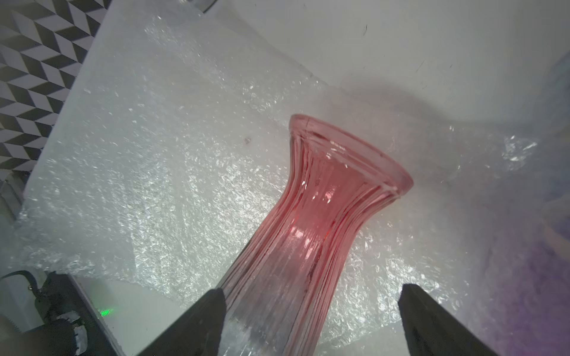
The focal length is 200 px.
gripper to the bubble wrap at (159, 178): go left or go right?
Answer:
Left
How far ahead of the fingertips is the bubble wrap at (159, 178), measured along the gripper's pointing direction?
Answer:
~167 mm
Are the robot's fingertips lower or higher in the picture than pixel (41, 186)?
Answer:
Lower
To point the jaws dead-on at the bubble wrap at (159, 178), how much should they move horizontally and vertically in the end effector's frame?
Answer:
174 mm to the left; 21 mm down
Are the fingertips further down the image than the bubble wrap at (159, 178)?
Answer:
Yes
